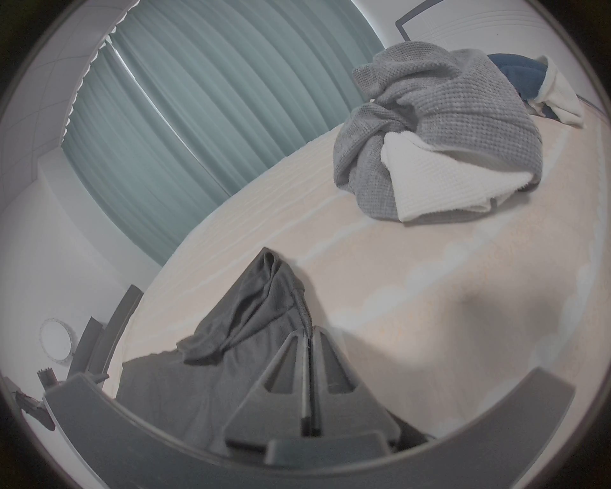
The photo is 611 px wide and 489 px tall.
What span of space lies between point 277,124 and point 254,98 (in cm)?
26.5

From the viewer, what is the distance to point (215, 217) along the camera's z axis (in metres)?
0.768

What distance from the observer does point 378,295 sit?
94mm

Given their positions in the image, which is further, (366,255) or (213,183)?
(213,183)

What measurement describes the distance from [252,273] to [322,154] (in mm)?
408

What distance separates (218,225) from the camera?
1.804 ft

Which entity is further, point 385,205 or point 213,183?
point 213,183

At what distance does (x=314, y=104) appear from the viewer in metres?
0.971

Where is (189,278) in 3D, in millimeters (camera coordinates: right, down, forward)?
(-266, 79, 328)

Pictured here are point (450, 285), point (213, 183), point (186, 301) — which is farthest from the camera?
point (213, 183)

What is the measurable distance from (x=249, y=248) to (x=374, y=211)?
183 mm

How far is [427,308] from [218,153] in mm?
1501

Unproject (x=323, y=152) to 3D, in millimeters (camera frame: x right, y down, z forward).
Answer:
(56, -269, 445)

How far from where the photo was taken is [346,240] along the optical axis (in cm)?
14.3

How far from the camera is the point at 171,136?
987 mm

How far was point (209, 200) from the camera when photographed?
53.17 inches

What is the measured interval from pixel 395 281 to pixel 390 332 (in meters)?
0.032

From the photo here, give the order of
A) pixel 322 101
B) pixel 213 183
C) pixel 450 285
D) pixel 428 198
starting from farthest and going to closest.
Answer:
1. pixel 213 183
2. pixel 322 101
3. pixel 428 198
4. pixel 450 285

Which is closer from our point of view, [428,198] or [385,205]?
[428,198]

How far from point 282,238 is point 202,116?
143.6 cm

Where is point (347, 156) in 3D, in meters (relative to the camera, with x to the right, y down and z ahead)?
(0.051, -0.104, 0.178)

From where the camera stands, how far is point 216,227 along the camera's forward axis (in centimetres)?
54.4

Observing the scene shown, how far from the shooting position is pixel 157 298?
0.426 metres
